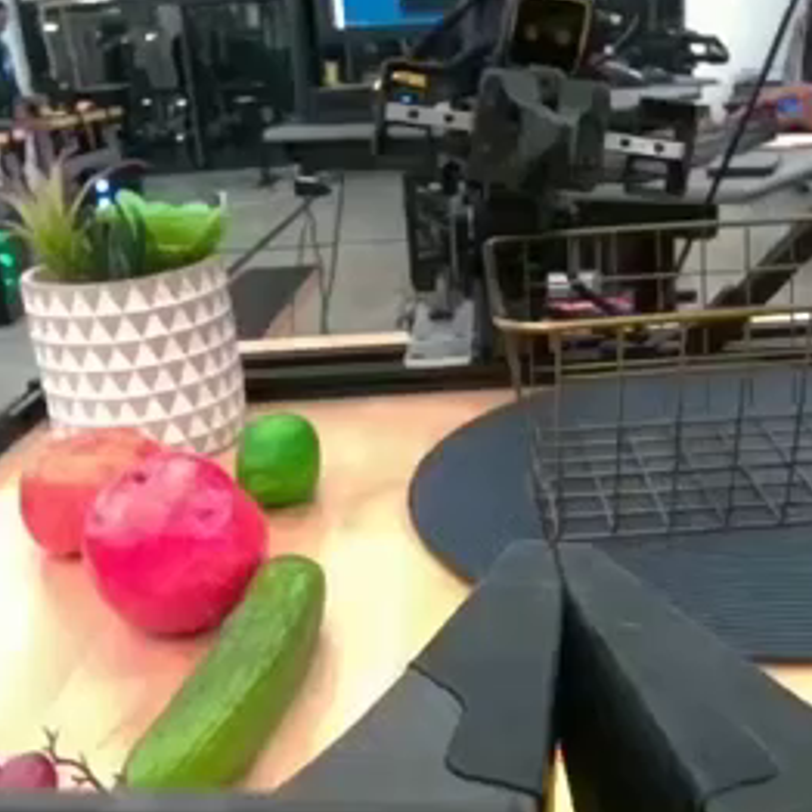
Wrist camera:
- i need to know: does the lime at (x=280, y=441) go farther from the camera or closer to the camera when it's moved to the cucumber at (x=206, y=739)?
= closer
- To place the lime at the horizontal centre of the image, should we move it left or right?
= right
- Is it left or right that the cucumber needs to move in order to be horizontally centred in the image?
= right
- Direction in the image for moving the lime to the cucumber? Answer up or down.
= down
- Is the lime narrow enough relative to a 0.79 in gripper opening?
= Nope
